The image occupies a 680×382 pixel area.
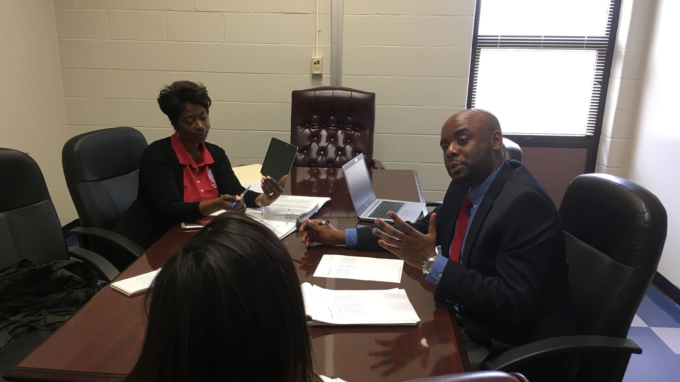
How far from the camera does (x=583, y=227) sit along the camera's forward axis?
4.52 ft

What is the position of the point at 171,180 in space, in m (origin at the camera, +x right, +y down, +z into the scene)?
(-0.71, -0.05, 1.97)

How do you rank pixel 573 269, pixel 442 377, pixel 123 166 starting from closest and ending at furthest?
pixel 442 377
pixel 573 269
pixel 123 166

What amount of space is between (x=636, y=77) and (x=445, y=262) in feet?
9.67

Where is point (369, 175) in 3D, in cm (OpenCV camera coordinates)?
(18, -10, 280)

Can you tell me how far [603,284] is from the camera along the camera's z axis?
4.08 ft

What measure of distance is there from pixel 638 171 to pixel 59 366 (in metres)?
3.56

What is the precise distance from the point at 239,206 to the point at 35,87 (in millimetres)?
2356

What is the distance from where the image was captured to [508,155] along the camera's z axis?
2145 mm

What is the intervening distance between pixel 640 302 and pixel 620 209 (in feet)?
0.79

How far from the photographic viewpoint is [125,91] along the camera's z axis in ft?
11.7

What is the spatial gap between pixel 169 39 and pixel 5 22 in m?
0.99

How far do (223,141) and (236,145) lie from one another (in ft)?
0.33

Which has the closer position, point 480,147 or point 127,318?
point 127,318

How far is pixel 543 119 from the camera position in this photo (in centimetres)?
366

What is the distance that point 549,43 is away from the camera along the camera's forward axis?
138 inches

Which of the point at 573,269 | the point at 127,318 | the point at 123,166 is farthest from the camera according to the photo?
the point at 123,166

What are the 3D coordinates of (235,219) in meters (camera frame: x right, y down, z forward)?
(-0.14, 0.04, 0.62)

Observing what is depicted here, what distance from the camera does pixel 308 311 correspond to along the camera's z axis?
44.7 inches

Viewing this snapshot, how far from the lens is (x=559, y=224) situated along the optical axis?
1235 millimetres

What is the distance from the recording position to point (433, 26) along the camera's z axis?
3.37 meters

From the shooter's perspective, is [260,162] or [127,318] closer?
[127,318]
